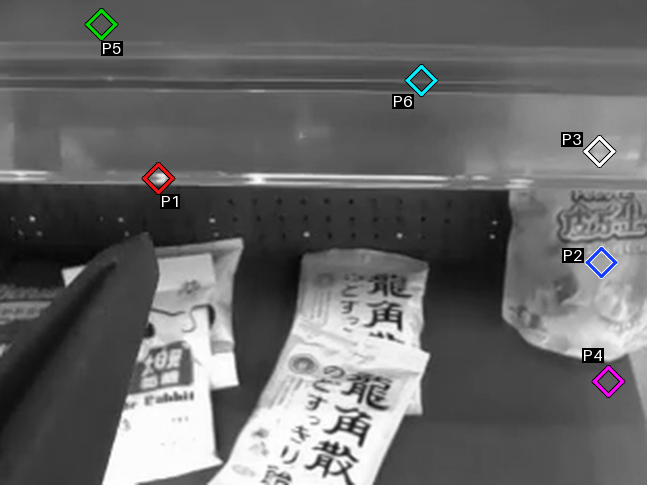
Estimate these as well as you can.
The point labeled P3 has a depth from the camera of 258 mm.
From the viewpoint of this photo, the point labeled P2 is 604 mm away.
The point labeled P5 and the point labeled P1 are 66 mm apart.
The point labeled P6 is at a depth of 255 mm.
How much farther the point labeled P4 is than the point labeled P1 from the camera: 363 mm.
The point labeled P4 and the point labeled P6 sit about 488 mm from each other.
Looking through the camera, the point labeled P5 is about 285 mm away.
